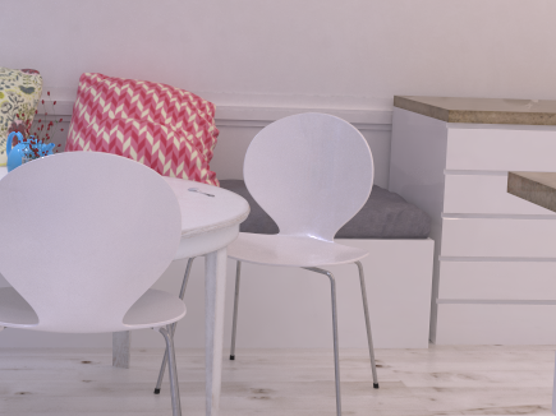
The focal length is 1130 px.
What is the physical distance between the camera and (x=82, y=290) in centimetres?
248

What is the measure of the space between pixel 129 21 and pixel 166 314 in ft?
6.69

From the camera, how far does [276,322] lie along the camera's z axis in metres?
3.98

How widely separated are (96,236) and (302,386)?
135 cm

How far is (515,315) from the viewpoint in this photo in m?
4.20

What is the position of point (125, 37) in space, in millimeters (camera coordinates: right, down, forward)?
(-603, -676, 4435)

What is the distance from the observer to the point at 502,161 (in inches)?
161

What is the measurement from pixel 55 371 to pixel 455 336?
1.45 metres

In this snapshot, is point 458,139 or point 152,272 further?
point 458,139

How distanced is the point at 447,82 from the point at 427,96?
0.41 ft

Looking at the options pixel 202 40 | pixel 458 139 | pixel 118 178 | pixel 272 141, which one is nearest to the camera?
pixel 118 178

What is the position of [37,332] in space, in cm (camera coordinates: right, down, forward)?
(-81, 42, 382)

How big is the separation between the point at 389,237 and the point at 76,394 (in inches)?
49.3

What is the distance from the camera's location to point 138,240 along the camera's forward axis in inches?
98.3

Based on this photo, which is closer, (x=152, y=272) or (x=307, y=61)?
(x=152, y=272)

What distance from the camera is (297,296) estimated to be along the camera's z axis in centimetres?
398

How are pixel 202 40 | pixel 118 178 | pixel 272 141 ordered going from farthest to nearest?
pixel 202 40 → pixel 272 141 → pixel 118 178

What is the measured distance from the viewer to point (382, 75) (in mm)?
4668

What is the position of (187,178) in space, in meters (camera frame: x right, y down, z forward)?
(-0.33, -0.11, 4.07)

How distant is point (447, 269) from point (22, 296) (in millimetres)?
1993

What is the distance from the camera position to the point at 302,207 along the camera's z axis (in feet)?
12.0

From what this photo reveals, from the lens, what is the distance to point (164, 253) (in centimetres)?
255

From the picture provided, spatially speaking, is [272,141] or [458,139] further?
[458,139]
